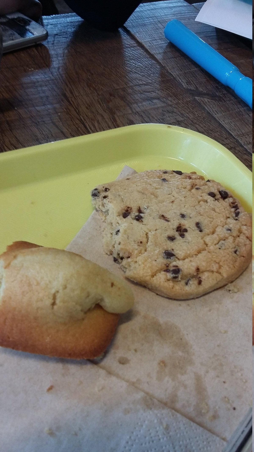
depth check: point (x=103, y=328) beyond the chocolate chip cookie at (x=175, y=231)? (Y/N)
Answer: N.
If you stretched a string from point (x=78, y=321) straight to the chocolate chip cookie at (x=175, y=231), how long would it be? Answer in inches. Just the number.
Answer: 2.9
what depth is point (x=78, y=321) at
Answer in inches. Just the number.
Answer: 8.5
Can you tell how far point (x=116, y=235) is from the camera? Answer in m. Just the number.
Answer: 0.251
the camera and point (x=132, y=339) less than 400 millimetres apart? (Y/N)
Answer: Y.
